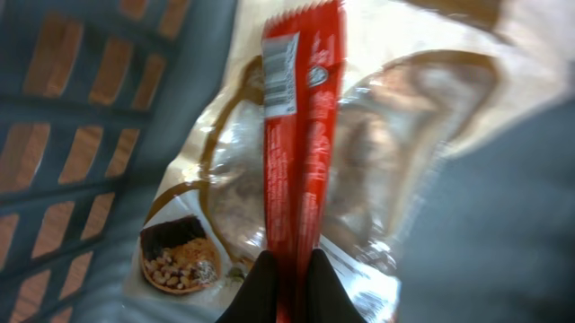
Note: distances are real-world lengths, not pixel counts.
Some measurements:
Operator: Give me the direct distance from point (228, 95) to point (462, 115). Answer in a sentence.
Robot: The real-world distance between point (228, 95) and point (462, 115) is approximately 115 mm.
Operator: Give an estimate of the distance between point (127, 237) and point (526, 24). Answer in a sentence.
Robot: From point (127, 237) to point (526, 24) it is 229 mm.
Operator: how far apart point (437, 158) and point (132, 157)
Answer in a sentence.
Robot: A string stretched from point (437, 158) to point (132, 157) would measure 155 mm.
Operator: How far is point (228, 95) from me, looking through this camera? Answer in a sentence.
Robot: The camera is separated from point (228, 95) by 142 mm.
